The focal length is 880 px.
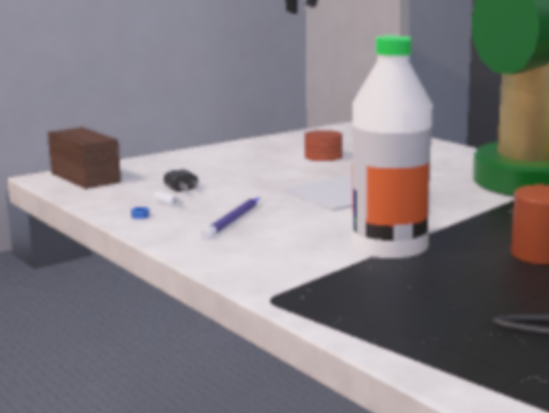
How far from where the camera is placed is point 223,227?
82.5cm

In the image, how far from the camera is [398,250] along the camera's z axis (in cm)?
74.4

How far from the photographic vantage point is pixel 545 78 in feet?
2.896

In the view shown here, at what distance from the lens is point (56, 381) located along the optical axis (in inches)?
84.85

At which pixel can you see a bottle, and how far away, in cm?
(392, 156), 71.9 cm

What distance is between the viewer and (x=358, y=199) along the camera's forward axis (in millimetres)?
750

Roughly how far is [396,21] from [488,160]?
1.875 metres

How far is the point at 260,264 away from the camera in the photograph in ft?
2.435

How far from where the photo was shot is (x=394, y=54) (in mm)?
713

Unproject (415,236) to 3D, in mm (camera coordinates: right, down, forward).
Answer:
(120, 25, 745)

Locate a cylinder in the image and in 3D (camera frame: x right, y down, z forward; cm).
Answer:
(543, 223), at (22.3, 1.5, 70.7)

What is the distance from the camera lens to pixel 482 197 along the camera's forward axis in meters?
0.912

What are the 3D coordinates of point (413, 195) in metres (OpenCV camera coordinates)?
(0.117, -0.009, 0.733)
